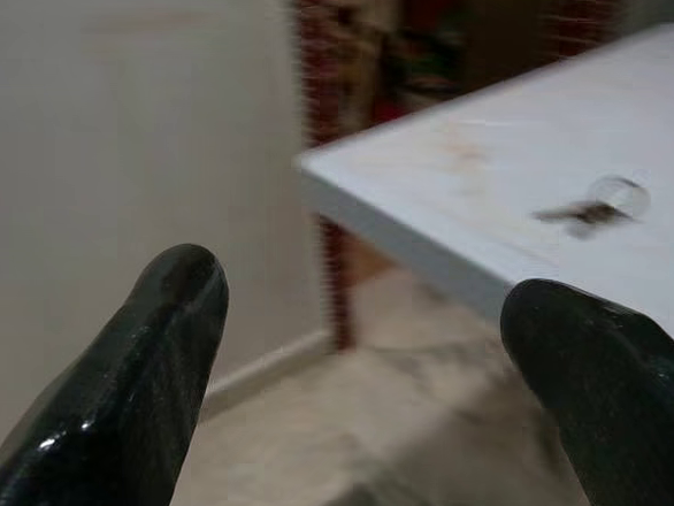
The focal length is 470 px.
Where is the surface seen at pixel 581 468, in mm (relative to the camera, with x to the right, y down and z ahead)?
(41, 36, 77)

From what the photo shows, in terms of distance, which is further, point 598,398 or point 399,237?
point 399,237

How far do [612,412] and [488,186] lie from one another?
12.09 inches

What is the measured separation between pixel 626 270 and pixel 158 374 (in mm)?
277

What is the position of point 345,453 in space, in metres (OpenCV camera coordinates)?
(0.018, 0.415, 0.962)

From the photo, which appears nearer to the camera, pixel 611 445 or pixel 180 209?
pixel 611 445

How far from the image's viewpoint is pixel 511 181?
363 mm

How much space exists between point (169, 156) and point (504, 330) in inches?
31.33

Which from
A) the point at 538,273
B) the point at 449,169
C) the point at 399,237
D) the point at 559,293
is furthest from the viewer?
the point at 449,169

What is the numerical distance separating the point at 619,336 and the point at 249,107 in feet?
2.78

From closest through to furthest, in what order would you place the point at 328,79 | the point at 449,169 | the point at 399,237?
the point at 399,237 < the point at 449,169 < the point at 328,79

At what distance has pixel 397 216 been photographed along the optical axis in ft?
1.07

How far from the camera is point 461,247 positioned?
0.29m

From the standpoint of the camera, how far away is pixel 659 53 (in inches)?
31.87

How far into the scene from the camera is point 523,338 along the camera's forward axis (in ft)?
0.32

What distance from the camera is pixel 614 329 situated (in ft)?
0.24

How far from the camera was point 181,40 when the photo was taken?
0.78 meters

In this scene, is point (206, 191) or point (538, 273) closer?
point (538, 273)

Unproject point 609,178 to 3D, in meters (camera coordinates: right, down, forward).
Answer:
(0.208, -0.057, 0.355)

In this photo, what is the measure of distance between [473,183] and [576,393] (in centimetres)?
30.3

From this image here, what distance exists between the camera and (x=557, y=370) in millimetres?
85

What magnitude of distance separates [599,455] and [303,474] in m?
0.96

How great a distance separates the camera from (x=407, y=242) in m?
0.32
